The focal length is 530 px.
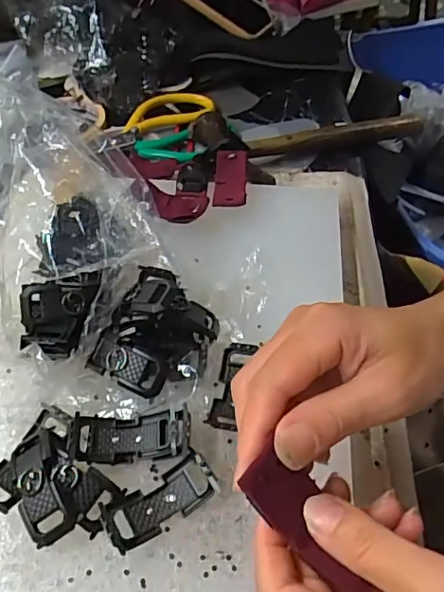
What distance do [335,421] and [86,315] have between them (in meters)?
0.18

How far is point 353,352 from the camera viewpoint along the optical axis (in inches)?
8.96

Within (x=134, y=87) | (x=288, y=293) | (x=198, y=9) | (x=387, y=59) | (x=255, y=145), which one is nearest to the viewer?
(x=288, y=293)

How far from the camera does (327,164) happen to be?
528mm

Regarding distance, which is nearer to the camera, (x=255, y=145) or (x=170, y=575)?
(x=170, y=575)

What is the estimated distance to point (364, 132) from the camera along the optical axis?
1.755 feet

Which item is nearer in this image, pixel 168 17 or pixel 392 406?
pixel 392 406

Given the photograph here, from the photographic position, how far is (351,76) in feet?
2.11

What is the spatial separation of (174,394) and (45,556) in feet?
0.34

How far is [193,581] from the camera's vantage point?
0.869 feet

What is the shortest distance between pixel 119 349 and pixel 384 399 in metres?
0.16

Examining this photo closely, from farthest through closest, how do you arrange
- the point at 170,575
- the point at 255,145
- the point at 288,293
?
the point at 255,145, the point at 288,293, the point at 170,575

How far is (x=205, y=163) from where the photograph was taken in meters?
0.48

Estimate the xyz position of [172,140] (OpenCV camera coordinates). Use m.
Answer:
(-0.051, -0.161, 0.539)

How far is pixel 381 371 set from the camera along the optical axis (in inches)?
8.89

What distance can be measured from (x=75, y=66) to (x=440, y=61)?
2.163ft

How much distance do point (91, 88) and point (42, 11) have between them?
11.9 centimetres

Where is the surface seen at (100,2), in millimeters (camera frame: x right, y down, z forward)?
(-143, -348, 610)

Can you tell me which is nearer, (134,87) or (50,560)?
(50,560)

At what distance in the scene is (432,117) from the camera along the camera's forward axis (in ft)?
2.67

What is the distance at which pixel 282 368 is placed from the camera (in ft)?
0.72

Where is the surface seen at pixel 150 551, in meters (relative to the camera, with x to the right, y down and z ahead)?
(-0.035, 0.127, 0.274)

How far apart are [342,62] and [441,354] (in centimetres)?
52.6
